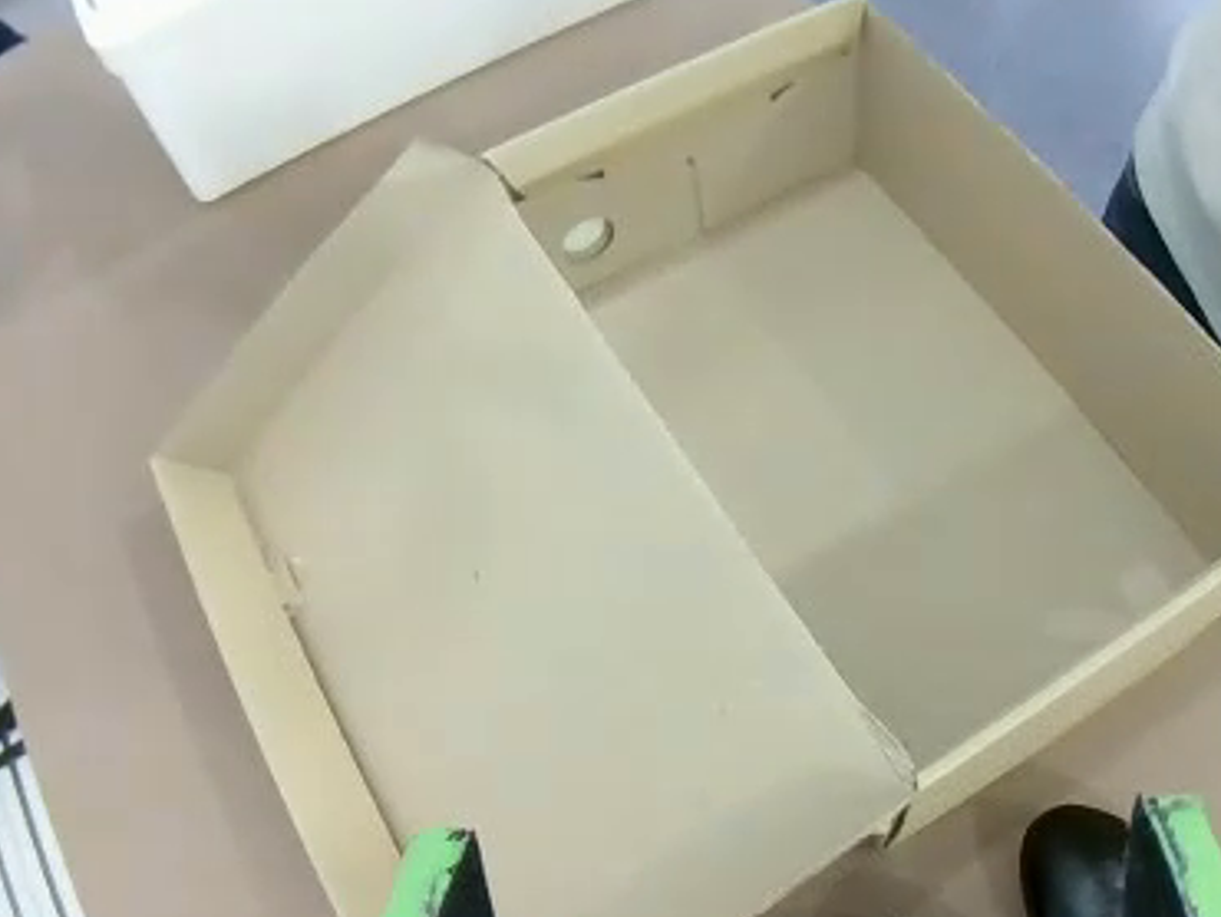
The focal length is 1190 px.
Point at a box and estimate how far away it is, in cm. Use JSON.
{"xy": [810, 453], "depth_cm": 57.2}
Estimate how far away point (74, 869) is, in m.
0.49
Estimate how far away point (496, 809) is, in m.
0.45
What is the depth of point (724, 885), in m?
0.39
